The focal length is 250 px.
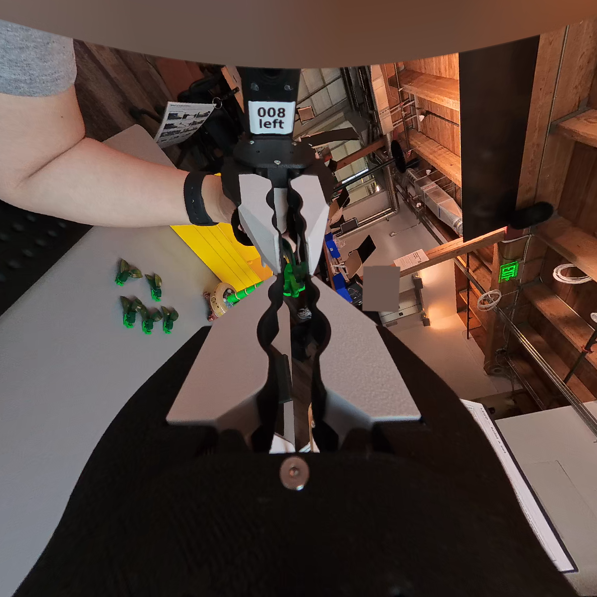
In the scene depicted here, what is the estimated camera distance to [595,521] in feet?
9.252

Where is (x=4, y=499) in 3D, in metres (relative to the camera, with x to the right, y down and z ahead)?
(-0.261, 0.179, 0.223)

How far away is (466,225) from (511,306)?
2.352 m

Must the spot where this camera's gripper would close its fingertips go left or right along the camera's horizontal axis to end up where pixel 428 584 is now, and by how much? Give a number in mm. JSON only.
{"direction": "right", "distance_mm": 21}

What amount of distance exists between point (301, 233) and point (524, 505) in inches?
26.87

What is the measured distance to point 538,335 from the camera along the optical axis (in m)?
4.607

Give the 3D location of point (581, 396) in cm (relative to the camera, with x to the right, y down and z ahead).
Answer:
(444.2, 153.4, 393.0)

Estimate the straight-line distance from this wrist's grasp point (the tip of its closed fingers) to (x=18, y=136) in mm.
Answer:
301

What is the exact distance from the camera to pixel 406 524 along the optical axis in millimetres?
43

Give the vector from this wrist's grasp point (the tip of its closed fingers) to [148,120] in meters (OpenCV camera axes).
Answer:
(-1.092, -1.279, 1.668)

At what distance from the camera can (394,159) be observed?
314.2 centimetres

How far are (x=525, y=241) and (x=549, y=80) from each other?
1.900 meters

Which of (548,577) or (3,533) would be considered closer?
(548,577)

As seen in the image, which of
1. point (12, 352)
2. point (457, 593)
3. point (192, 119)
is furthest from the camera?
point (192, 119)

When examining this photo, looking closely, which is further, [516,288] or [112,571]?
[516,288]

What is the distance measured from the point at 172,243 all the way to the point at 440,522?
60.9 centimetres

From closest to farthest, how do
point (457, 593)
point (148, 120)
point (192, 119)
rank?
point (457, 593), point (192, 119), point (148, 120)

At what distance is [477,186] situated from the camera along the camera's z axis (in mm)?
2867

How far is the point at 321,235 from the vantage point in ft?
0.571

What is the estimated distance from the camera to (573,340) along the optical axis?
10.975 feet

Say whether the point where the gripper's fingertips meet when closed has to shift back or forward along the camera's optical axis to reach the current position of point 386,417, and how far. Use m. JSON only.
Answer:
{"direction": "back", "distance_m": 0.089}

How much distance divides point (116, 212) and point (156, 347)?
21.9 cm

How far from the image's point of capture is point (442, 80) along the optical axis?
4274 mm

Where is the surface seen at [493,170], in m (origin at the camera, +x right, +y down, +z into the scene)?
(2.135, -1.406, 2.745)

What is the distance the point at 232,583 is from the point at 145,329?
0.437 metres

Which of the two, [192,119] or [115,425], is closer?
[115,425]

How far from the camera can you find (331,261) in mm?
3020
